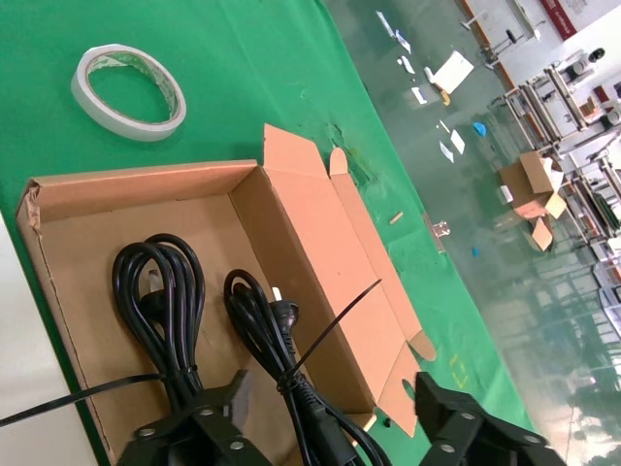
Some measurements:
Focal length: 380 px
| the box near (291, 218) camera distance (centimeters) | 34.6 |
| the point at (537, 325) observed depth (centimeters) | 348.5 |
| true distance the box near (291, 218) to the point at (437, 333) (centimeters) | 31.5 |
